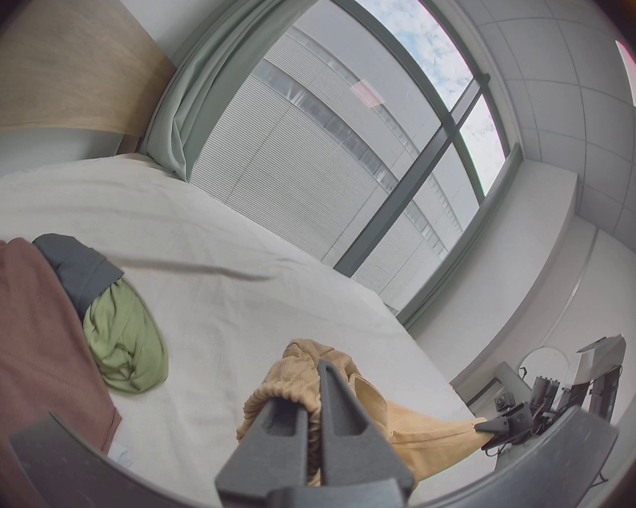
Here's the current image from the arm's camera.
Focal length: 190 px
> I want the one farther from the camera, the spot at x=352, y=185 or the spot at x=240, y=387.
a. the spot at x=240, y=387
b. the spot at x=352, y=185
b
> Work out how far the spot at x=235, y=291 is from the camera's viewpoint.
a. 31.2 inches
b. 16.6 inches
b
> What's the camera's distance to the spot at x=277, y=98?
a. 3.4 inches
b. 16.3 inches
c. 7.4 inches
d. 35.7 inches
d
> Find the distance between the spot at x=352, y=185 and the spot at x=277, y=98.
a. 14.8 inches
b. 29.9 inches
b
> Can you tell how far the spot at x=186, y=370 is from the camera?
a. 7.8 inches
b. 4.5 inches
a
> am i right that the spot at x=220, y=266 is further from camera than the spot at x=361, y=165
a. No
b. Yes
a
